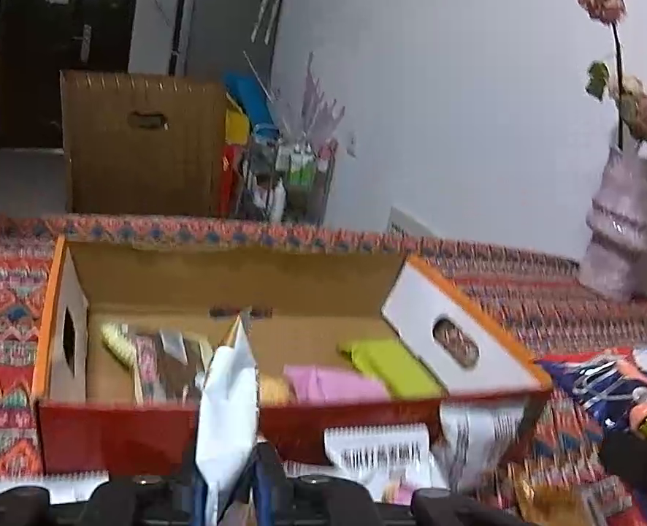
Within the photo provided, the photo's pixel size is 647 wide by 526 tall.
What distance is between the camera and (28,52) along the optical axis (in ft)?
12.957

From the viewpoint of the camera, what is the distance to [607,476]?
0.373 metres

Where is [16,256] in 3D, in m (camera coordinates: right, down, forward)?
(-0.326, -0.013, 0.519)

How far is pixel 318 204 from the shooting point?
2.323 metres

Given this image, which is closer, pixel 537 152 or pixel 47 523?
pixel 47 523

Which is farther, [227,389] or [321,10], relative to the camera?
[321,10]

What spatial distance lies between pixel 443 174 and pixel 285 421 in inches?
54.31

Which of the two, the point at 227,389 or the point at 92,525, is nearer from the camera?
the point at 92,525

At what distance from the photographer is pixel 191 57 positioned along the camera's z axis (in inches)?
112.70

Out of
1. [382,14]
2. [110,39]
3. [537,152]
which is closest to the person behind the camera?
[537,152]

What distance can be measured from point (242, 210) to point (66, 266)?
6.385 feet

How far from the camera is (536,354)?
0.558m

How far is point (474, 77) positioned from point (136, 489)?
150.7 centimetres

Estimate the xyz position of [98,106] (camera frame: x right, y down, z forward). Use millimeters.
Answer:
(-472, -350, 1078)

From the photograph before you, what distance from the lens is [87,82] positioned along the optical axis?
1.059 metres

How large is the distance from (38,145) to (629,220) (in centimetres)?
467.7

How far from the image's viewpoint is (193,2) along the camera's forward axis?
275.2cm

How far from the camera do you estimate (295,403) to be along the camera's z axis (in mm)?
266

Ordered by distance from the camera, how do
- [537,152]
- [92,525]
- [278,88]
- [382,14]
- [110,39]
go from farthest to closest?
[110,39] > [278,88] > [382,14] > [537,152] > [92,525]

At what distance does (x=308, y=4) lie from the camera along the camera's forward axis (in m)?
2.551

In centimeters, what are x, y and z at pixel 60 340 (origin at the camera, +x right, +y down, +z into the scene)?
(-15.5, 4.5, 29.6)

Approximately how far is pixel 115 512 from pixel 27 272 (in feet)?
1.583

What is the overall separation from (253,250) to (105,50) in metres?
4.558
